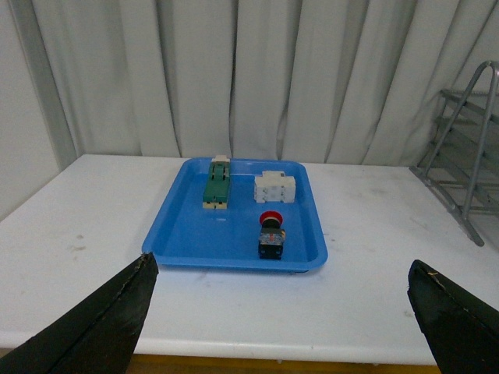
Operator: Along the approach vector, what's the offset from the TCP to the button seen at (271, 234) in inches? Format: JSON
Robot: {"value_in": 11.4}
